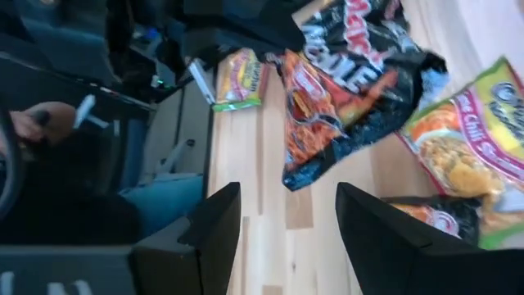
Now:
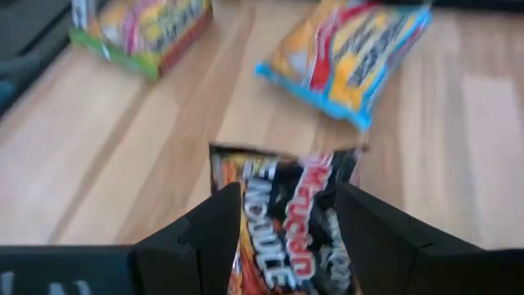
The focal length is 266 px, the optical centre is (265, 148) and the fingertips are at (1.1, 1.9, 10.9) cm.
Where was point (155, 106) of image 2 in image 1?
[269, 118]
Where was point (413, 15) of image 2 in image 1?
out of view
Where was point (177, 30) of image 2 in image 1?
[257, 73]
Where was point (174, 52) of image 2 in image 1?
[263, 85]
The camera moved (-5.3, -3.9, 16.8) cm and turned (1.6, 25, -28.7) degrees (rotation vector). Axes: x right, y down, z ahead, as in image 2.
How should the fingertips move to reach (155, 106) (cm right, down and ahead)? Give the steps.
Match in image 1: (269, 118)
Lens distortion: small
With the camera's turn undone = (269, 118) rotated by (-1.6, -25, 28.7) degrees = (165, 99)
Parallax in x = 165 - 155 = 10 px
Pixels from centre = 165 - 265 = -100 px
Depth = (focal length · move right - pixels from centre · move ahead) / parallax = (266 · (-5.3) - (-100) · 16.8) / 10 = (-1409.8 - (-1680)) / 10 = 270.2 / 10 = 27.0 cm
Right of the camera = (x - centre x) · depth / focal length = (155 - 265) · 27.0 / 266 = -11.2 cm
Down from the camera = (y - centre y) · depth / focal length = (106 - 148) · 27.0 / 266 = -4.3 cm
Offset = (right, down, depth) - fingertips = (-11.2, -4.3, 27.0) - (1.1, 1.9, 10.9) = (-12.3, -6.2, 16.1) cm
Would the fingertips close on that exact spot? no
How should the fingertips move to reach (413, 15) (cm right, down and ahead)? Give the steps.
Match in image 1: out of view, so can't triangulate
Estimated depth ≈ 25.2 cm
Right of the camera ≈ 14.2 cm
Down from the camera ≈ -12.7 cm
Offset = (right, down, depth) - fingertips = (14.2, -12.7, 25.2) - (1.1, 1.9, 10.9) = (13.1, -14.6, 14.3) cm
Would the fingertips close on that exact spot? no
